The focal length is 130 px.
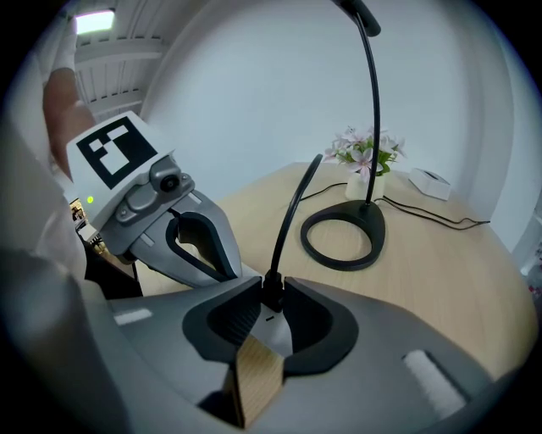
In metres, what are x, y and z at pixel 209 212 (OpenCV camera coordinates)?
(-0.066, -0.003, 0.127)

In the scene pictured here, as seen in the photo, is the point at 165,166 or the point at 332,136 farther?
the point at 332,136

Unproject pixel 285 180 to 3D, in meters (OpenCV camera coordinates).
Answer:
(0.056, -0.134, 0.497)

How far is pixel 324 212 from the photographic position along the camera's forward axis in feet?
0.844

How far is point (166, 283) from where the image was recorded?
0.523ft

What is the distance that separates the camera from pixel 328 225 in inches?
9.42

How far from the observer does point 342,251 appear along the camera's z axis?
0.611ft

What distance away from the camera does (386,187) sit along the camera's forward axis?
344 mm

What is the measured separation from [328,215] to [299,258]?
11.6 cm

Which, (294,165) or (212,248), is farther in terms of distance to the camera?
(294,165)

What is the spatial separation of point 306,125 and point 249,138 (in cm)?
43.9

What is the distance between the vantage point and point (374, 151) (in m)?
0.187

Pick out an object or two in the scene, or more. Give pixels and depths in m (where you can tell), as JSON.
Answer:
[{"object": "white box", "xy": [432, 180]}, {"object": "black lamp plug", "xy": [272, 292], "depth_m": 0.102}]

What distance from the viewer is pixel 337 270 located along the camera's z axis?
16.2 cm

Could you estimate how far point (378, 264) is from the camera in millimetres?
152

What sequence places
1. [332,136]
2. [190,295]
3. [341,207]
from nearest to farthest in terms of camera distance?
[190,295] → [341,207] → [332,136]

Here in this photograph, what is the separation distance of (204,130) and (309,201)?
47.17 inches

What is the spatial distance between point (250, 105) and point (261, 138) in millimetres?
262
